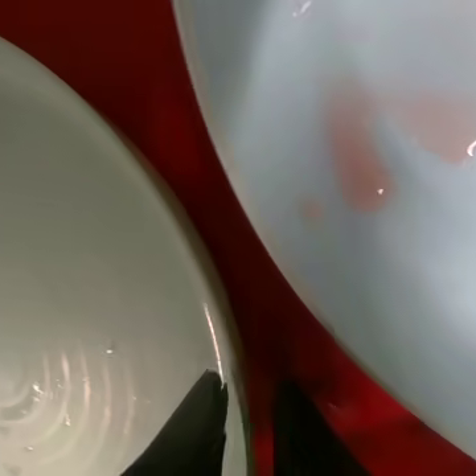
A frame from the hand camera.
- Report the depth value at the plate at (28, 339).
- 0.139 meters
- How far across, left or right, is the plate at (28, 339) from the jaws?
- left 0.071 meters
